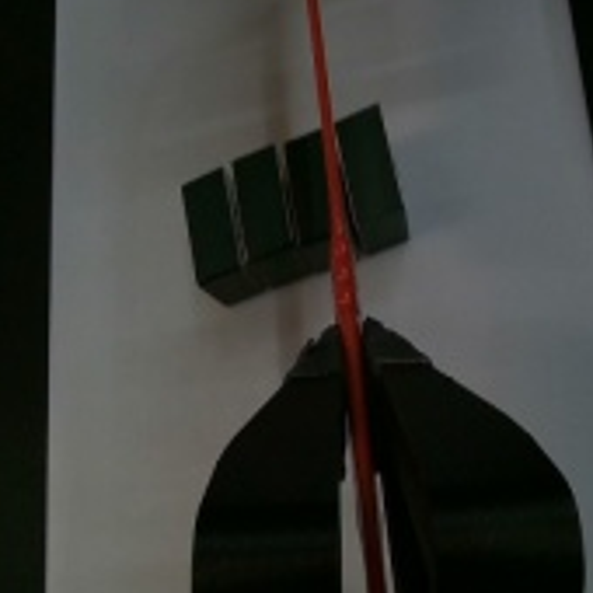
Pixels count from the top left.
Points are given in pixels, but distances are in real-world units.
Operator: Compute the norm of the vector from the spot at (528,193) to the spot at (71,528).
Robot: Roughly 0.256 m.
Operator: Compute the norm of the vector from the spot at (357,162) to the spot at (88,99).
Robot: Roughly 0.186 m.
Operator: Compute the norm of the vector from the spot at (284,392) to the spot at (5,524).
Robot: Roughly 0.252 m.
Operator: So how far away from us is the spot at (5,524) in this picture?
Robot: Roughly 0.292 m.
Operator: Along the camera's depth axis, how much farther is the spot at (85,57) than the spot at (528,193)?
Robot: Roughly 0.086 m.
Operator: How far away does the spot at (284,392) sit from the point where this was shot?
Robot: Roughly 0.103 m.
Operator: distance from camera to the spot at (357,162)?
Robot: Roughly 0.231 m.
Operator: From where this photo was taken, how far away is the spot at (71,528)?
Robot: Roughly 0.280 m.
